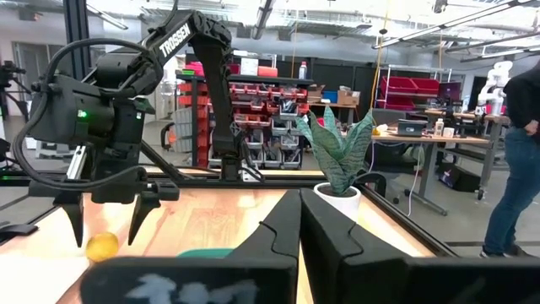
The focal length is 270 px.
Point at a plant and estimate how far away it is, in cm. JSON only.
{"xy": [338, 151], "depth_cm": 49.5}
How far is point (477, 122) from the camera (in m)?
3.00
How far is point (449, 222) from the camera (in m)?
2.50
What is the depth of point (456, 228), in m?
2.38
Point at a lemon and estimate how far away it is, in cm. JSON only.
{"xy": [102, 246], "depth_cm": 39.5}
